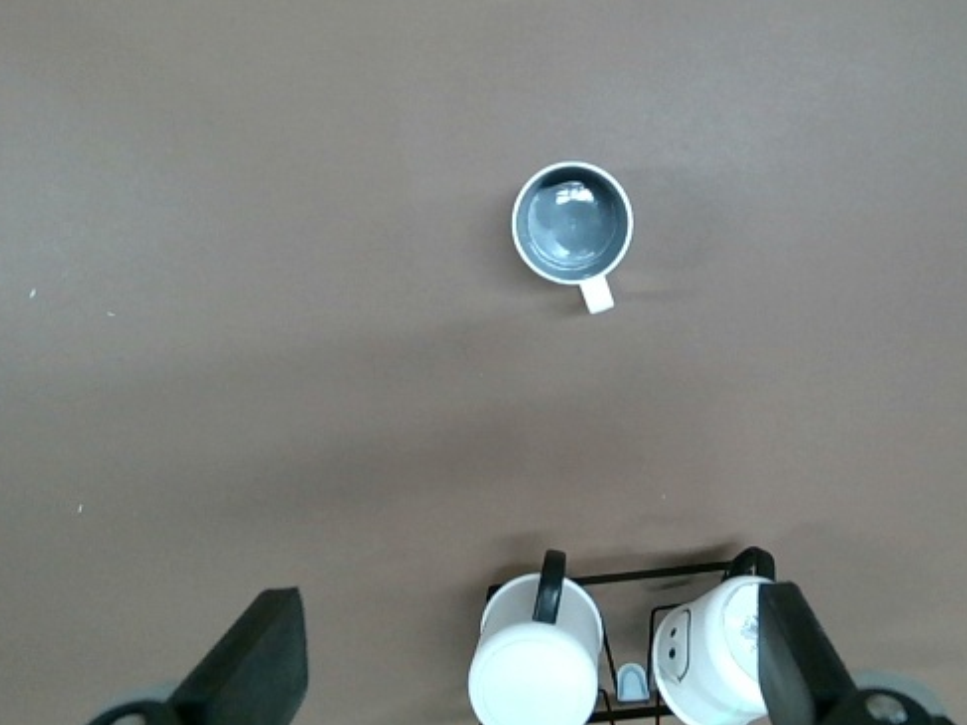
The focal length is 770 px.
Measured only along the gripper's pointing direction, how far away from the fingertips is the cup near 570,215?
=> 0.426m in the pointing direction.
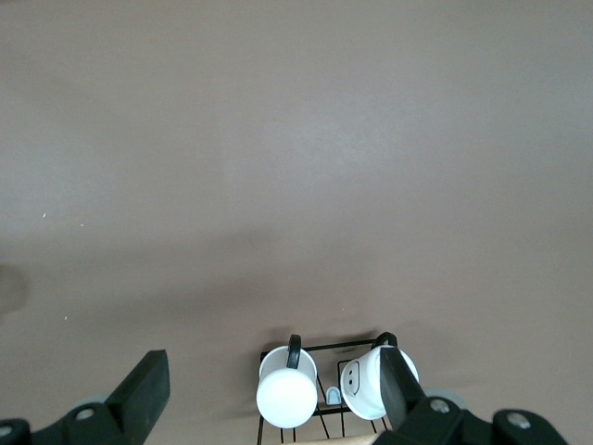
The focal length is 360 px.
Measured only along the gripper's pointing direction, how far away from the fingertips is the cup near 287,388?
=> 0.321m in the pointing direction.
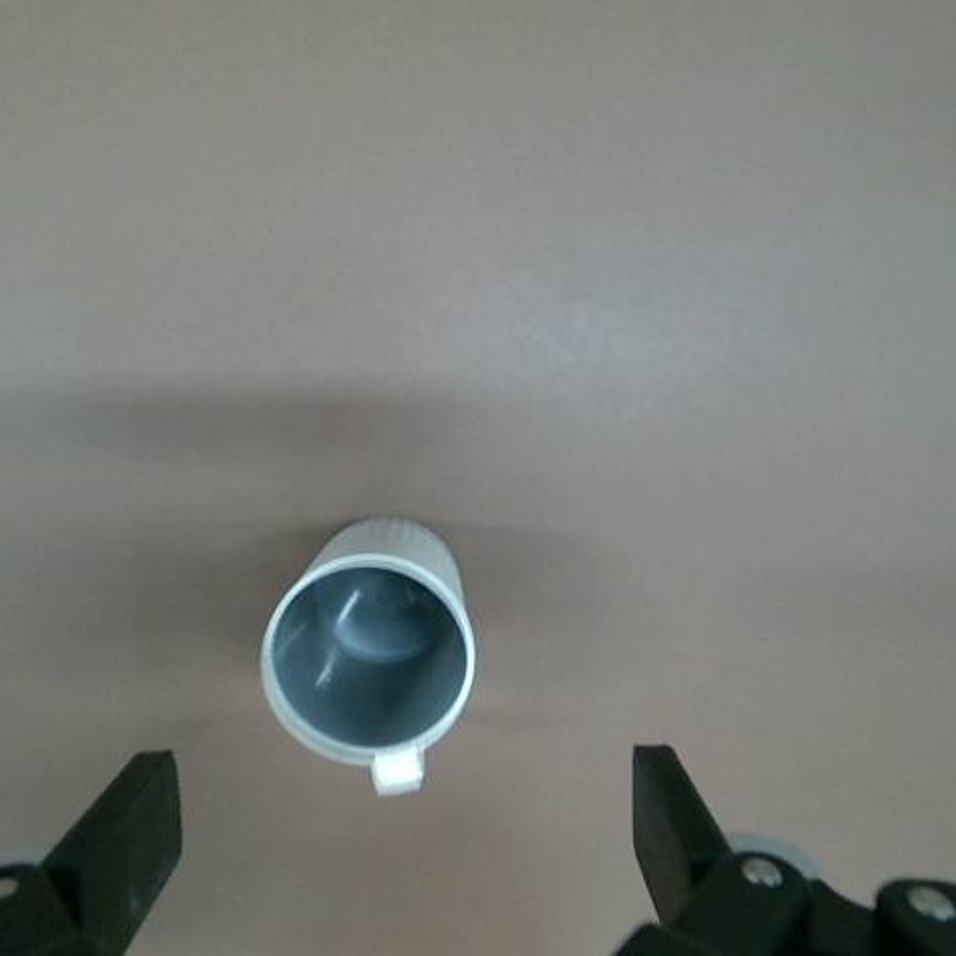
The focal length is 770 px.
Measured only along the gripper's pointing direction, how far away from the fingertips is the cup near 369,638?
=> 0.217m in the pointing direction.
